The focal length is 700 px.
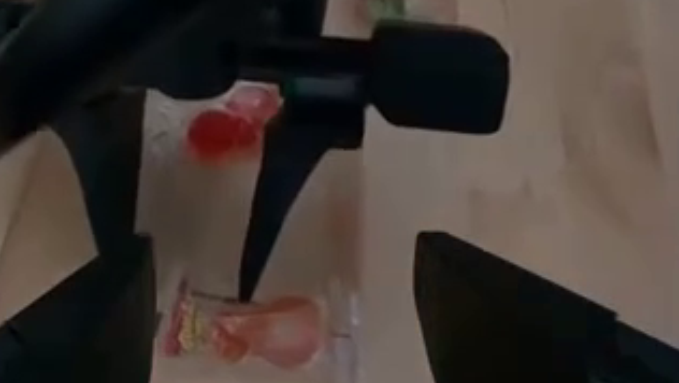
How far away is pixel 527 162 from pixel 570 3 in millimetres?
106

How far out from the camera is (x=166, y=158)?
28.3 cm

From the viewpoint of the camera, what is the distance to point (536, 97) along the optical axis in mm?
345

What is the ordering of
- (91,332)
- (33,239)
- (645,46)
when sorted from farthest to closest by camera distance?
(645,46), (33,239), (91,332)

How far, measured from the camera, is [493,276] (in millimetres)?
93

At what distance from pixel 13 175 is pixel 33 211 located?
1.8 centimetres

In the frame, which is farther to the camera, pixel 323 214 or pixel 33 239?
pixel 323 214

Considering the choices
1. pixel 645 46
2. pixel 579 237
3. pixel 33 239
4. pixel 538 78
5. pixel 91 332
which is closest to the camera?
pixel 91 332

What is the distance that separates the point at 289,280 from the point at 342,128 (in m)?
0.081

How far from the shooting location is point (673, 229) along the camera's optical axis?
330 millimetres

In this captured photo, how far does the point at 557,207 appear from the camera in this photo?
320 millimetres

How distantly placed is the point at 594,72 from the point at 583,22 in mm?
31

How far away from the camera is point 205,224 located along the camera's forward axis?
275mm

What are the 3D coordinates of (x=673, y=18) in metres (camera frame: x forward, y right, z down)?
(0.392, 0.171, -0.091)

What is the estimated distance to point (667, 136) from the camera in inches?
13.91

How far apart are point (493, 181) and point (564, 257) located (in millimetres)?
41

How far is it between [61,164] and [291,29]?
0.391 feet

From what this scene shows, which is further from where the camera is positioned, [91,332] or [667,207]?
[667,207]

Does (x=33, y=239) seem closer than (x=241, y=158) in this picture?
Yes

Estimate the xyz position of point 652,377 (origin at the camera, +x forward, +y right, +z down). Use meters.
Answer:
(0.069, 0.027, 0.017)

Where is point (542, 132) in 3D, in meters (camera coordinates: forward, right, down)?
(0.337, 0.090, -0.028)

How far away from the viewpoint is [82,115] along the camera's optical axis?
21.4 centimetres

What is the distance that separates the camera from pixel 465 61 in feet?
0.668
